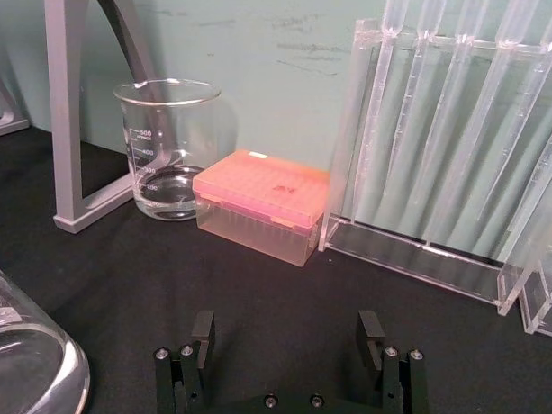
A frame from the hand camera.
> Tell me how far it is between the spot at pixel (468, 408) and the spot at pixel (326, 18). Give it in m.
approx. 0.301 m
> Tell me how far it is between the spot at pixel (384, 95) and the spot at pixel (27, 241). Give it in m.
approx. 0.338 m
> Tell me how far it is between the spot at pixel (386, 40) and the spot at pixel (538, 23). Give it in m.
approx. 0.099 m
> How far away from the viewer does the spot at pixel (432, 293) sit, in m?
approx. 0.287 m
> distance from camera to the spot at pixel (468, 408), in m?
approx. 0.208 m
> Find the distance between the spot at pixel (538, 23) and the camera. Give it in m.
approx. 0.243 m
